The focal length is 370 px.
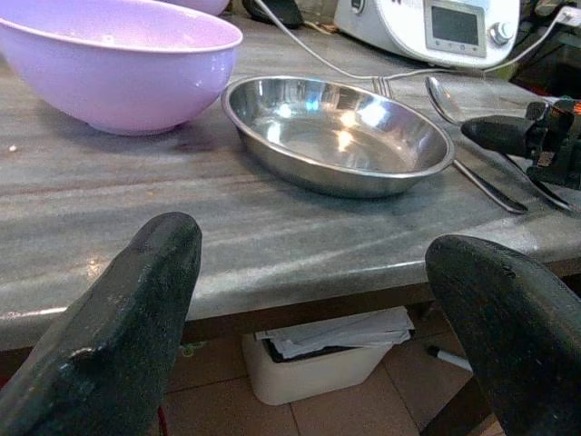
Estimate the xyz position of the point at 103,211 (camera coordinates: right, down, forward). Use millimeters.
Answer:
(-94, -3, 181)

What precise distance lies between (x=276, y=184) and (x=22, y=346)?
0.144 metres

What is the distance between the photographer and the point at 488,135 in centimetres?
30.3

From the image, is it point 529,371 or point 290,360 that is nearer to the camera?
point 529,371

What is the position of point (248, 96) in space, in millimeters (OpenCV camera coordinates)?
(-32, -85, 260)

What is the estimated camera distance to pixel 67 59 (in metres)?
0.177

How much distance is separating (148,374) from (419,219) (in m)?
0.192

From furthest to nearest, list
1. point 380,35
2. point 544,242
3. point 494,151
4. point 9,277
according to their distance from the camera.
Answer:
point 380,35, point 494,151, point 544,242, point 9,277

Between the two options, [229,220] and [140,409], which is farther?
[229,220]

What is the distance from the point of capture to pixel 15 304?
0.135 metres

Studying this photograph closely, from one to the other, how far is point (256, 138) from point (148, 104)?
6.1 cm

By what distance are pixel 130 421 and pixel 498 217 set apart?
0.250 metres

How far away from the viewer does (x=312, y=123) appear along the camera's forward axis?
0.285 meters

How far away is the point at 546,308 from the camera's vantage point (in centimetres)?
6.4

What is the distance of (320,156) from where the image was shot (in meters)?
0.266

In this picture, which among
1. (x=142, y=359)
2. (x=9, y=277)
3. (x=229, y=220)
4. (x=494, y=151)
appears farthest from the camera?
(x=494, y=151)

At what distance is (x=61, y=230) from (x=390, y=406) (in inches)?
36.13

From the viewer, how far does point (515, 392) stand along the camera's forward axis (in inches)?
2.67

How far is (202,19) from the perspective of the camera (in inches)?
10.76

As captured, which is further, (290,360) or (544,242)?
(290,360)

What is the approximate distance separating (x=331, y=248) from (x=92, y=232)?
4.52 inches

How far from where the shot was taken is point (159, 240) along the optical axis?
0.264ft

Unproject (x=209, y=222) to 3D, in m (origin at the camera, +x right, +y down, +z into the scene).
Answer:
(-0.043, 0.003, 0.189)
